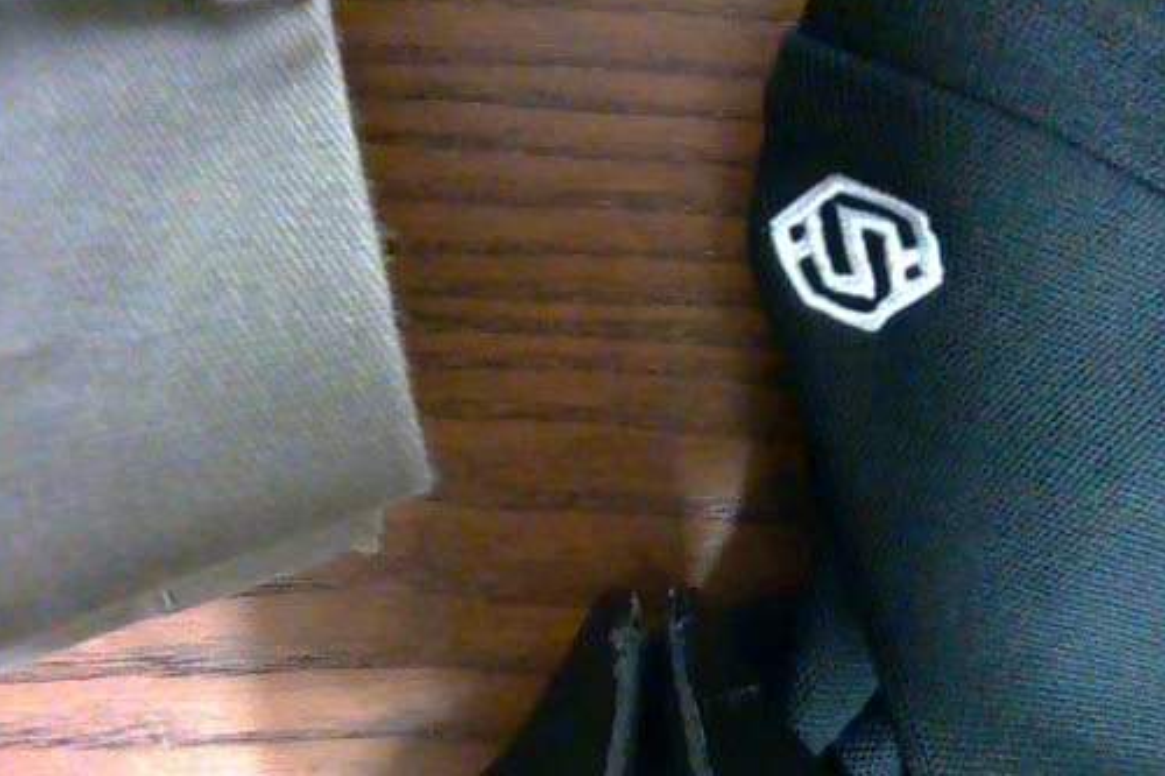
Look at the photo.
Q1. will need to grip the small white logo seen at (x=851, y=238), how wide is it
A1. Roughly 1.6 cm.

